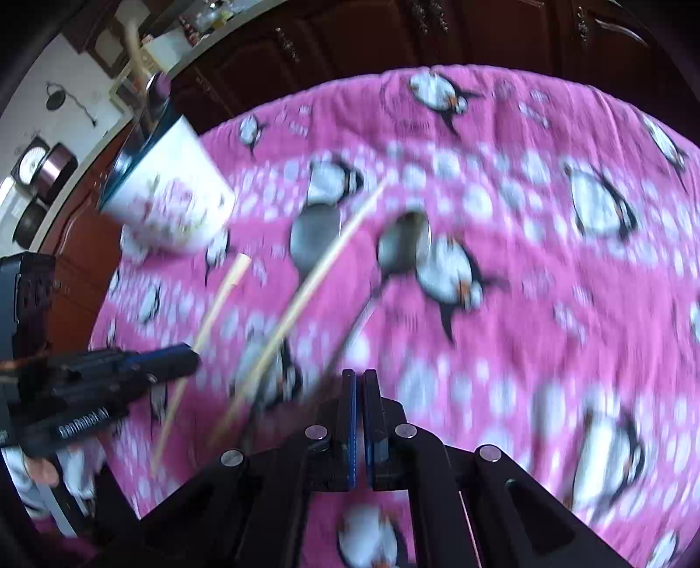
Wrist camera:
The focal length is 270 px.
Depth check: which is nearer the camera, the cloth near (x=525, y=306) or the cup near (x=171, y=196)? cloth
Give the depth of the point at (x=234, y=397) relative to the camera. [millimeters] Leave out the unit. 147
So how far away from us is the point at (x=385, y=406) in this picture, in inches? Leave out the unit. 3.7
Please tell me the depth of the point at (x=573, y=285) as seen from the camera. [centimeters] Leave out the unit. 10.3
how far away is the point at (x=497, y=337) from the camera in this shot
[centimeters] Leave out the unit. 11.0
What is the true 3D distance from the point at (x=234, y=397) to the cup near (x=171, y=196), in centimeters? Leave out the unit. 17.1
